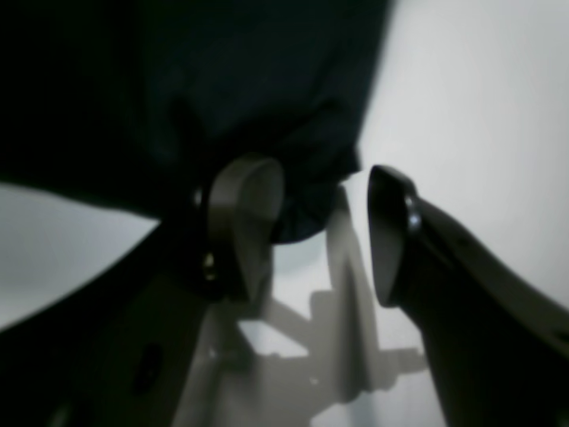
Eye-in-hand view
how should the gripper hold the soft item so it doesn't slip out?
pinch a good fold of it firmly between both fingers and move slowly.
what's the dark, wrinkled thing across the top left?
it looks like a piece of dark cloth, maybe a garment.
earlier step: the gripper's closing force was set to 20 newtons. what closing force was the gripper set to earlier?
it was set to 20 newtons.
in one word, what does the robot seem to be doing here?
grasping
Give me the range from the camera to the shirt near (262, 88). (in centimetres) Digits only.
12.5
